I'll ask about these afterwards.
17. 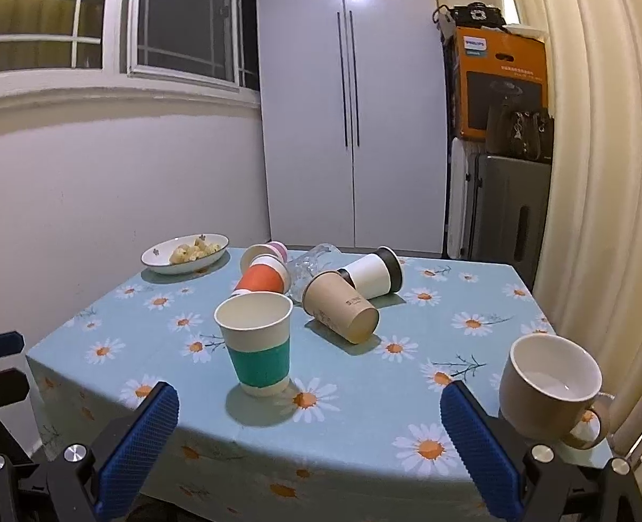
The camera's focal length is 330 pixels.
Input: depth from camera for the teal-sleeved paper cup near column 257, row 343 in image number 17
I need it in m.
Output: 0.28 metres
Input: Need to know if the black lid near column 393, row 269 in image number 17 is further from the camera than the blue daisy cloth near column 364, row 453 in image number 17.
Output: yes
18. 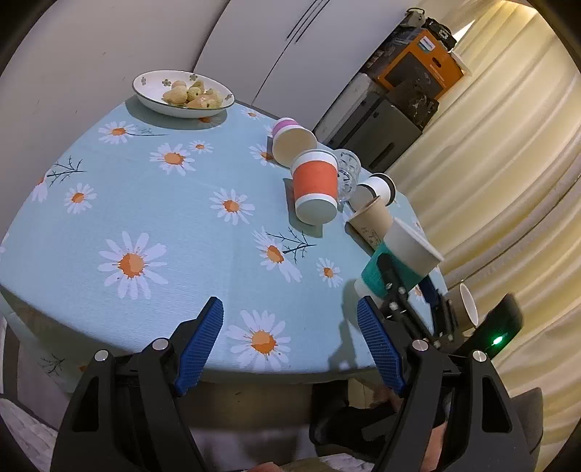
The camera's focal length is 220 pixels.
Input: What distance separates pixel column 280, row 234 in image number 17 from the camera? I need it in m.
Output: 1.95 metres
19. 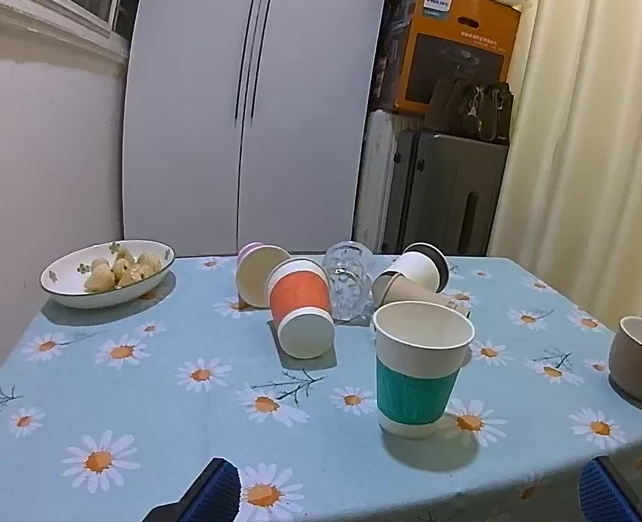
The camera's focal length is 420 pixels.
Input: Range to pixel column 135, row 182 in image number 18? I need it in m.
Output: 0.20 metres
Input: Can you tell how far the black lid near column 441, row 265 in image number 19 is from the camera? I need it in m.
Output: 0.53 metres
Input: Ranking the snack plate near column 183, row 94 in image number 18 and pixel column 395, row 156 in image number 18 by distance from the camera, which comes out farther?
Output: pixel column 395, row 156 in image number 18
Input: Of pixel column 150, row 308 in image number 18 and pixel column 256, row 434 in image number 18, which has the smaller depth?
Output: pixel column 150, row 308 in image number 18
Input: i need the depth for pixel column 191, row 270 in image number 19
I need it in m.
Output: 0.62 metres
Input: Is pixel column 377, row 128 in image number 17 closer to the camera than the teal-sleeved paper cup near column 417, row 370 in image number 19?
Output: no
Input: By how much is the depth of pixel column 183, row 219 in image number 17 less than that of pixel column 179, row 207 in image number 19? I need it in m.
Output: 0.51 metres
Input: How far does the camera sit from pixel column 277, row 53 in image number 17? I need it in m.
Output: 1.57 metres
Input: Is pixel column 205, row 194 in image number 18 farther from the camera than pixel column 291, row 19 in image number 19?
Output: no
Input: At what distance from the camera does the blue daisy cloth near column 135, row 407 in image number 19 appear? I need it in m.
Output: 0.33 metres
